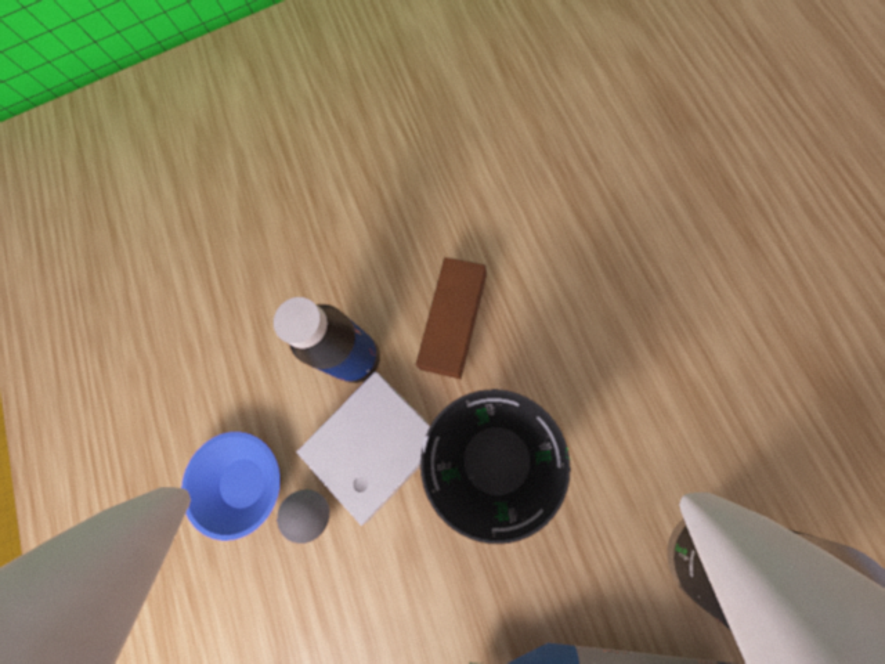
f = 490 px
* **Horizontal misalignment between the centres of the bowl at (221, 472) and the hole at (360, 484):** 106 mm
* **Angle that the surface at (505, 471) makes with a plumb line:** 90°
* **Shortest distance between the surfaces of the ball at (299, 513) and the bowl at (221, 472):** 5 mm
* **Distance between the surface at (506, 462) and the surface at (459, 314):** 123 mm
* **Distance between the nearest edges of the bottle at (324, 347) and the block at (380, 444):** 5 mm
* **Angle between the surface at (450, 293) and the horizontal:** 0°
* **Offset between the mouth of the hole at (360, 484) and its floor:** 4 mm
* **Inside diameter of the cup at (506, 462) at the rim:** 81 mm
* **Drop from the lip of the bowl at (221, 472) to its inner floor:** 19 mm
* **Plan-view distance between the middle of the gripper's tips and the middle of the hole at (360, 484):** 99 mm
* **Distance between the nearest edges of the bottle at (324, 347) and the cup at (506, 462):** 86 mm
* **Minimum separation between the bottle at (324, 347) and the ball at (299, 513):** 89 mm
